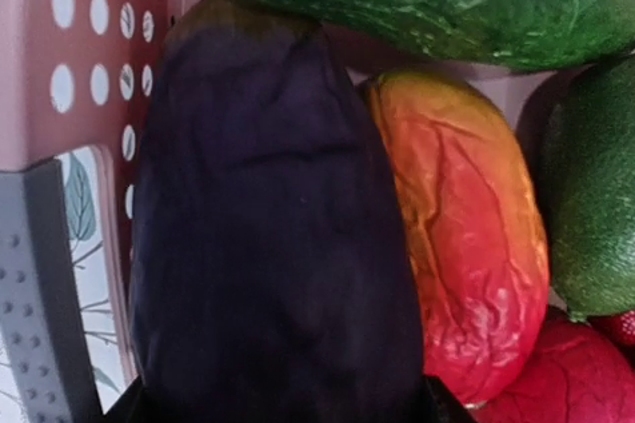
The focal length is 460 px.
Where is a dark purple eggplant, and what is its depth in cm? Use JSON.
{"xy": [279, 335], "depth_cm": 7.1}
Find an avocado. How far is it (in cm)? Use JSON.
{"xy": [626, 179], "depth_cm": 9.3}
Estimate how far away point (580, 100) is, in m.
0.11
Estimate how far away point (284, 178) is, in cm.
7.8
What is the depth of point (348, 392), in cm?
7.0
